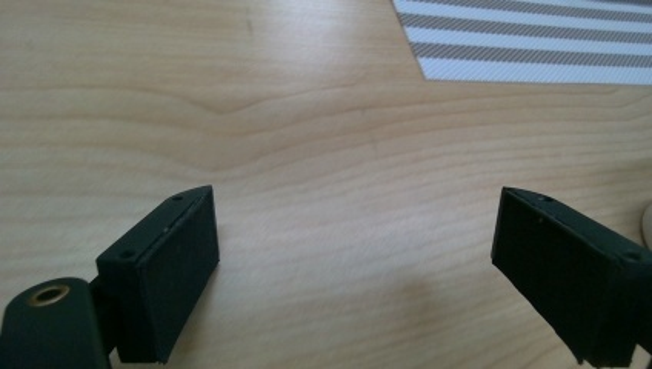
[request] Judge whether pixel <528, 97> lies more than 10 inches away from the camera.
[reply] no
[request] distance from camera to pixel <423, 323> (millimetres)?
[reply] roughly 105 millimetres
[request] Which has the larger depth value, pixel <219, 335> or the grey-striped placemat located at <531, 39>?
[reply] the grey-striped placemat located at <531, 39>
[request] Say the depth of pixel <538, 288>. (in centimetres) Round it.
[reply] roughly 8 centimetres
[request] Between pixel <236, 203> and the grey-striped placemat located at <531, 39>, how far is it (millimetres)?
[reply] roughly 198 millimetres
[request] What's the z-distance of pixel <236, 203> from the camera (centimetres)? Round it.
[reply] roughly 11 centimetres
